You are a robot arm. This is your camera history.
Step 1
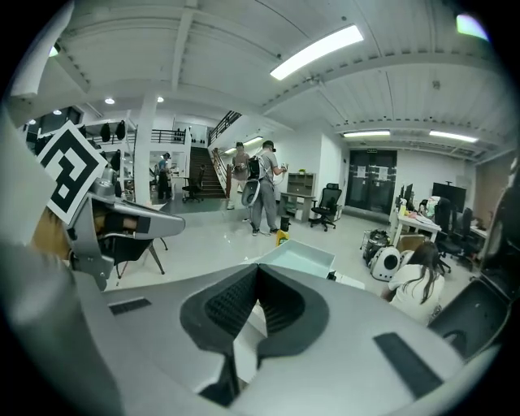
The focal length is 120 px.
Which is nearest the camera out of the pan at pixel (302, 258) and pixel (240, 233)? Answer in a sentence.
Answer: The pan at pixel (302, 258) is closest.
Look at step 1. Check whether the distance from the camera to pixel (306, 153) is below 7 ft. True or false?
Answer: false
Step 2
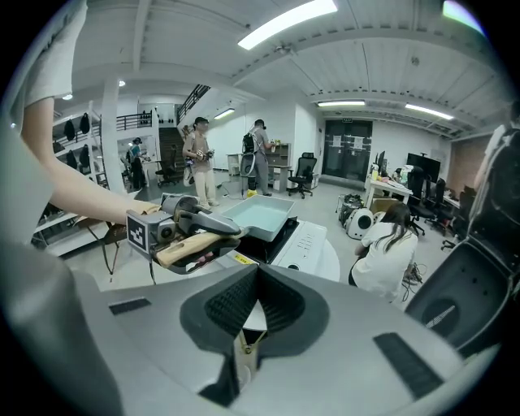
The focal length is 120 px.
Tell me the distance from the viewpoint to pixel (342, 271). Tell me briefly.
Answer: Roughly 3.2 ft.
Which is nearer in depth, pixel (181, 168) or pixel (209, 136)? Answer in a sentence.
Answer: The closer one is pixel (181, 168).
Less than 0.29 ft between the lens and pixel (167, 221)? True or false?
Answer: false
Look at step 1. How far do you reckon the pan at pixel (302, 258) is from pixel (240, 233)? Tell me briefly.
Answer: Close to 6.7 ft.
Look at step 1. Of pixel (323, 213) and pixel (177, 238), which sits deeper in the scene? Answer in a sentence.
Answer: It's pixel (323, 213).
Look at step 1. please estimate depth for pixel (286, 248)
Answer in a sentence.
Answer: It's roughly 1.3 ft from the lens.
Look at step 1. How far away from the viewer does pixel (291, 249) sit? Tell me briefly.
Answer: Close to 1.3 ft.
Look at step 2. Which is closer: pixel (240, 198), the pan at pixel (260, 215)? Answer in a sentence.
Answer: That would be the pan at pixel (260, 215).
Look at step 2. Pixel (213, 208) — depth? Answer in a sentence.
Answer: It's roughly 7.4 ft from the lens.
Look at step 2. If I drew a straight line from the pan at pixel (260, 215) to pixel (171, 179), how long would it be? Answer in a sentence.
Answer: It's about 12.2 ft.
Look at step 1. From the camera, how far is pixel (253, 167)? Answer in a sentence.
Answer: It's roughly 6.8 ft from the lens.
